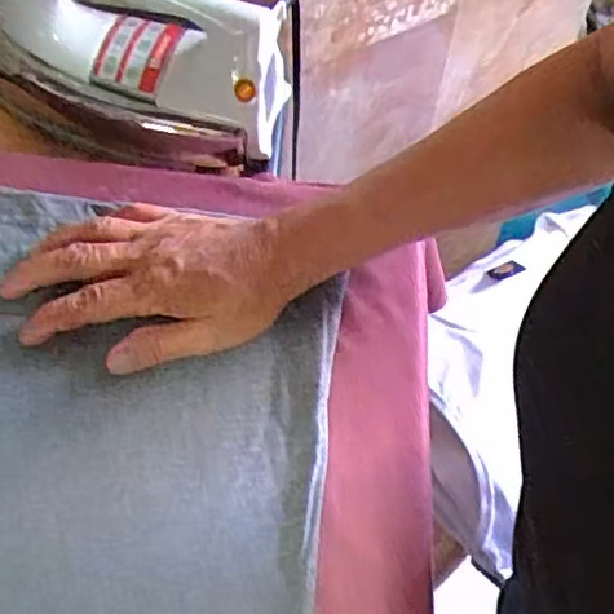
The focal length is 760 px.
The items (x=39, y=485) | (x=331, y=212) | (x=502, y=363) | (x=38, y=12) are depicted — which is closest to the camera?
(x=39, y=485)

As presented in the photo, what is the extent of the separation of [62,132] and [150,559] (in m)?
0.312

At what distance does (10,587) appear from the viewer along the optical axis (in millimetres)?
357

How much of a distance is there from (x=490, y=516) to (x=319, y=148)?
41.6 centimetres

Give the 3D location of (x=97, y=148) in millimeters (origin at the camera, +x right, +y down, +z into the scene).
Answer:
(-150, -114, 542)

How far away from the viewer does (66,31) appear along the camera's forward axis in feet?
1.787

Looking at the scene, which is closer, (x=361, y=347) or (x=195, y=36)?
(x=361, y=347)

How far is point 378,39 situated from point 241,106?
233 millimetres

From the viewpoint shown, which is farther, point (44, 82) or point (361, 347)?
point (44, 82)

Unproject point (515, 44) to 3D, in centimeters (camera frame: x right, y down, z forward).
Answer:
(22.0, -27.8, 80.9)

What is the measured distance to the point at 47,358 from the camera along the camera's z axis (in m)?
0.414

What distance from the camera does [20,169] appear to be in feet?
1.630

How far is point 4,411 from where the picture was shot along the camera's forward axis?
40.0cm

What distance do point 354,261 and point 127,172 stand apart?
0.165 meters

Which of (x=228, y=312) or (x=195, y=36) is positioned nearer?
(x=228, y=312)

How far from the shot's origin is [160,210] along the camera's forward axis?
45.8 centimetres

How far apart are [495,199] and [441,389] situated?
0.451 m

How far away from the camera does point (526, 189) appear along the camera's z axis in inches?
17.00

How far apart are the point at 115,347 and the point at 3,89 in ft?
0.793

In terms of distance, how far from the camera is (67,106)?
521 millimetres

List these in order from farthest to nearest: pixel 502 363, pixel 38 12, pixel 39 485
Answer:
1. pixel 502 363
2. pixel 38 12
3. pixel 39 485

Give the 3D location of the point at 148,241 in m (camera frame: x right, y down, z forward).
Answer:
(-0.090, -0.037, 0.429)

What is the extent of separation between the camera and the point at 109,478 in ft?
1.277
